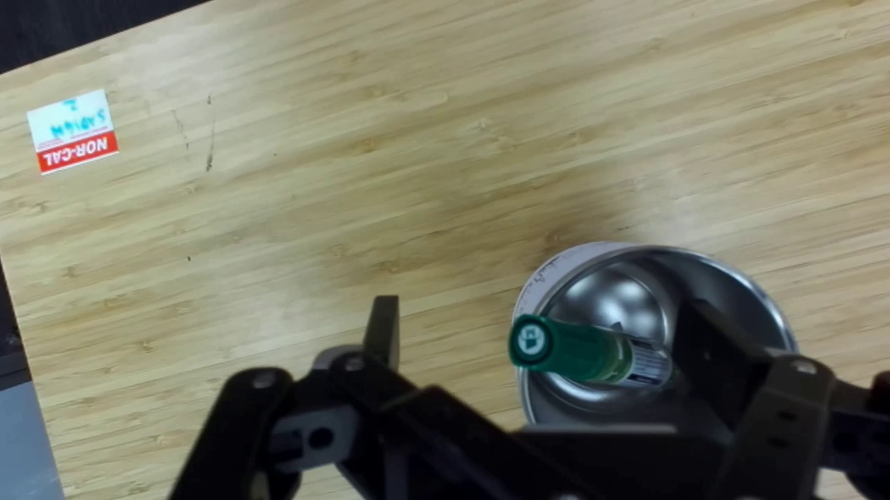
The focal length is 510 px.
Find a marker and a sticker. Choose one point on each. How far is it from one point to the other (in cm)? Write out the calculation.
Marker: pixel (580, 351), depth: about 14.9 cm
Sticker: pixel (72, 132), depth: about 28.0 cm
Difference across the image: about 26.2 cm
Depth difference = 28.0 - 14.9 = 13.1 cm
Total distance = sqrt(difference across the image^2 + depth difference^2) = sqrt(26.2^2 + 13.1^2) = 29.3 cm
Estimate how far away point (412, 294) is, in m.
0.26
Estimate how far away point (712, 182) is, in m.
0.24
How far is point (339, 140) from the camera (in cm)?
26.2
